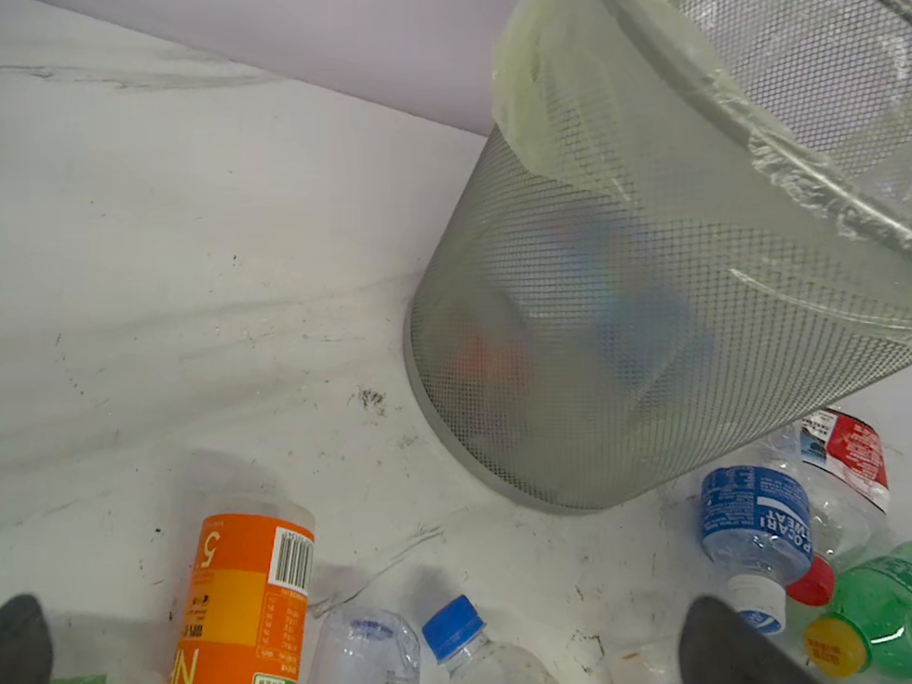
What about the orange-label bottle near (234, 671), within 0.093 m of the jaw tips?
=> no
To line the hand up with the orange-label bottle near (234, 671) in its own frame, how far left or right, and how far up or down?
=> left: 0.059 m; down: 0.174 m
